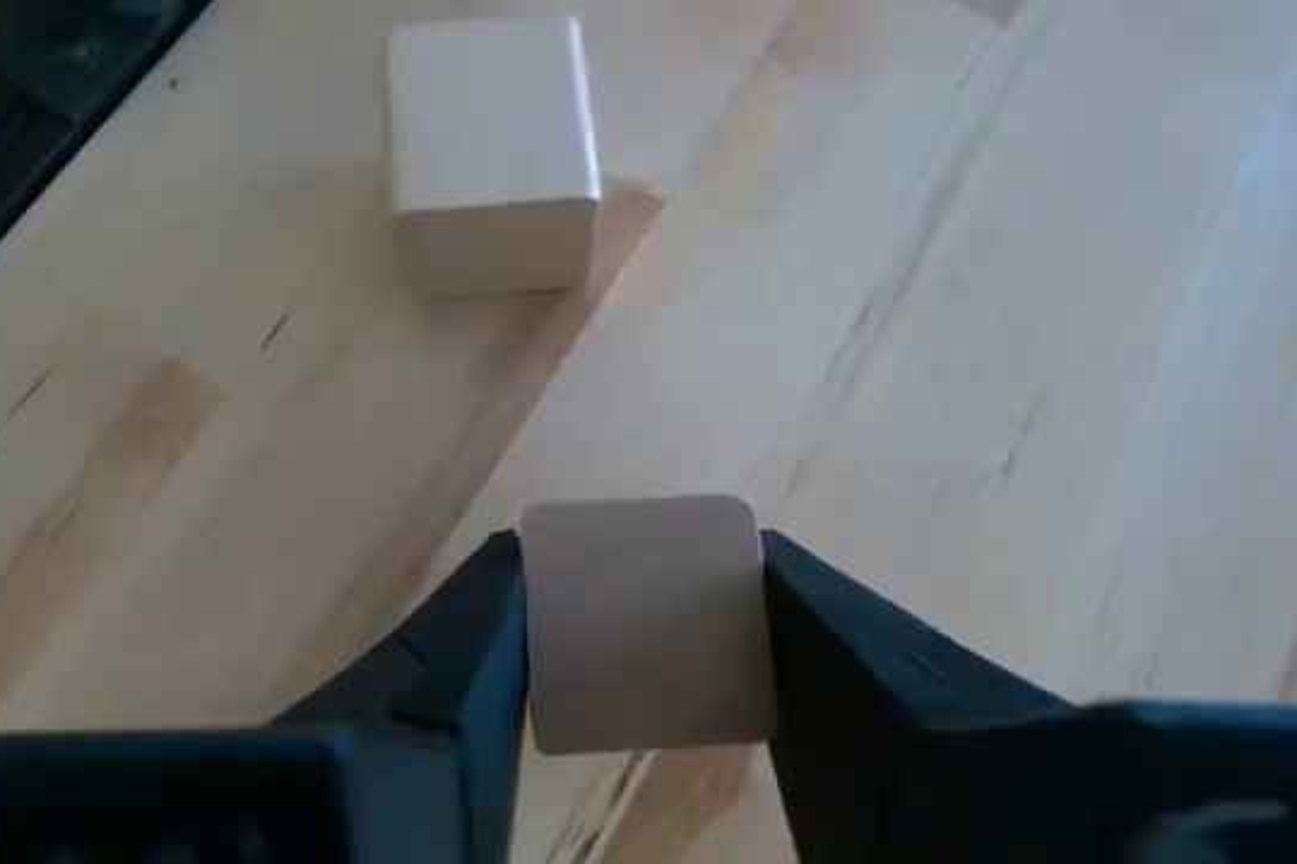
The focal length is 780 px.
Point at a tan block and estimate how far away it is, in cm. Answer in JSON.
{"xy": [646, 586], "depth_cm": 9.1}
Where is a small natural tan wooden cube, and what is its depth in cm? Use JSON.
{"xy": [489, 121], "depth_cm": 10.9}
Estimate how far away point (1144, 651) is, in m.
0.12
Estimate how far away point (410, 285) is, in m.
0.13
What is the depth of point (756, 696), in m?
0.09
